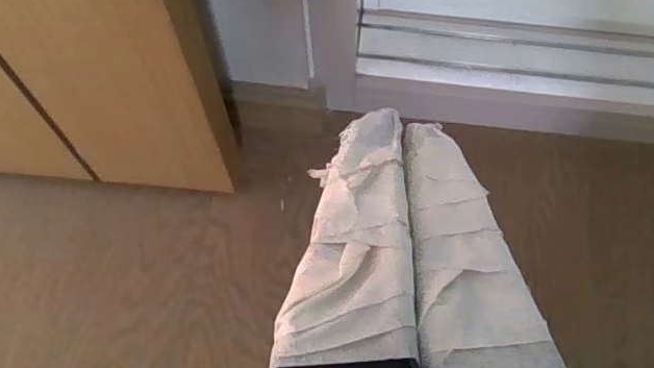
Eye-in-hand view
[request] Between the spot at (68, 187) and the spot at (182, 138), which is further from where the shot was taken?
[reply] the spot at (68, 187)
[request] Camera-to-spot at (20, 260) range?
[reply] About 731 millimetres from the camera.
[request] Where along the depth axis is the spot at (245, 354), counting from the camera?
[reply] That's 694 millimetres.
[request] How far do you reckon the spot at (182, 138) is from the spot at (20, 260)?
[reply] 251 millimetres
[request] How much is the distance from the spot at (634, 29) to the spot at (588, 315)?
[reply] Looks like 334 millimetres.
